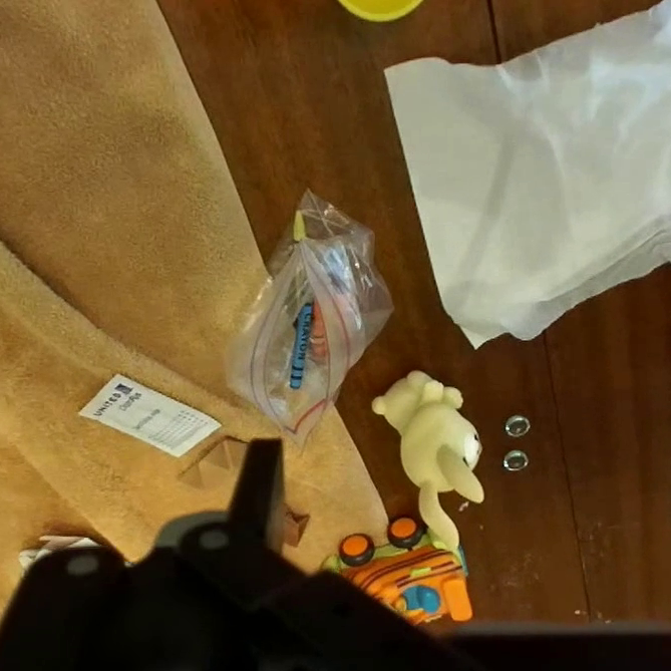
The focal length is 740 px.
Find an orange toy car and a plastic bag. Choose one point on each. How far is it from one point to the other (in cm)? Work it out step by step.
Orange toy car: pixel (409, 573), depth ≈ 59.9 cm
Plastic bag: pixel (294, 322), depth ≈ 46.0 cm
Difference in the image plane ≈ 21.3 cm
Depth difference = 59.9 − 46.0 = 13.9 cm
Distance = √(difference in the image plane² + depth difference²) = √(21.3² + 13.9²) = 25.4 cm
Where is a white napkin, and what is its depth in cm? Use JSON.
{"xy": [562, 141], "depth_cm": 44.9}
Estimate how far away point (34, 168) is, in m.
0.43
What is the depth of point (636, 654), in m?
0.09
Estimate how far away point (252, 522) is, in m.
0.12
